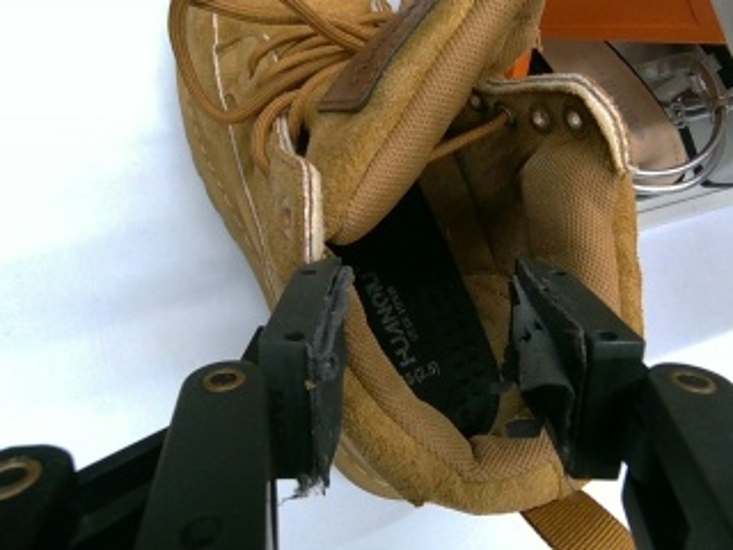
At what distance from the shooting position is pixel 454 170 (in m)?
0.196

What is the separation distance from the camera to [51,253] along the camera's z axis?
23.5 cm

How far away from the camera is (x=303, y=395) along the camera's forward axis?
2.95 inches

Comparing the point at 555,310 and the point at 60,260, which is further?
the point at 60,260

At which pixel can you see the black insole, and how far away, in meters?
(422,310), 0.200 meters

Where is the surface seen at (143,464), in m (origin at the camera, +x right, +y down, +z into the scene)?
(-0.030, 0.025, 0.067)

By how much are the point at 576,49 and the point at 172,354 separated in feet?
0.819

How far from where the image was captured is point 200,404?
0.066 metres

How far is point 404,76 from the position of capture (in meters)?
0.102

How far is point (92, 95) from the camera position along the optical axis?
252 mm

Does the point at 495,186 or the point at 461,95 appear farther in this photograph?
the point at 495,186

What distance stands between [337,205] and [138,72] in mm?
223

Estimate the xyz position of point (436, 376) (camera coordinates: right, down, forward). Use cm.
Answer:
(2.8, 4.0, 19.5)

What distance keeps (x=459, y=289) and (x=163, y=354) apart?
0.461 ft

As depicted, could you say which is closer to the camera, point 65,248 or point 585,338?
point 585,338

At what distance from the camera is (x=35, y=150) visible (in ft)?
0.796

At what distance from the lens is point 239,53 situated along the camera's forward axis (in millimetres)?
187

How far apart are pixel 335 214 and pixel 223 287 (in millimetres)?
169
